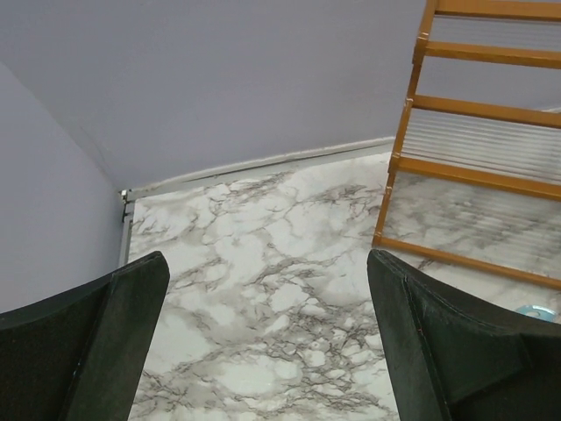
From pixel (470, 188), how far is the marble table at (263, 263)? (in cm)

roughly 37.9 centimeters

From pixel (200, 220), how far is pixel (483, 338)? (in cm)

roughly 58.9 centimeters

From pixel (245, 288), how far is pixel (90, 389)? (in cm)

roughly 45.7 centimeters

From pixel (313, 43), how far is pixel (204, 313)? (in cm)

roughly 44.0 centimeters

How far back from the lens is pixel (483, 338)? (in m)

roughly 0.065 meters

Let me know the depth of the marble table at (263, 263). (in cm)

roughly 56.0 centimeters

